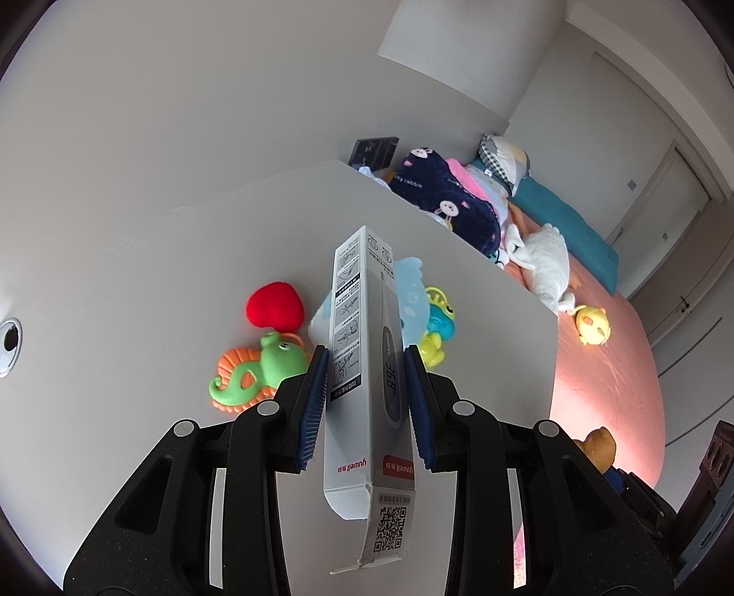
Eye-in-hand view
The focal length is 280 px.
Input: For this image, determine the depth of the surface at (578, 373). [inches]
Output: 30.8 in
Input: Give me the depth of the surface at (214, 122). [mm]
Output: 230 mm
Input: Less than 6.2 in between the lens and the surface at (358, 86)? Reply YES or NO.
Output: NO
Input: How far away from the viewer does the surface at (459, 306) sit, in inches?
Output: 12.9 in
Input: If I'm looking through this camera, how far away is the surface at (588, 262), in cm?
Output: 149.8 cm
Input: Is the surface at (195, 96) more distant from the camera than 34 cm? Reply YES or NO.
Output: NO
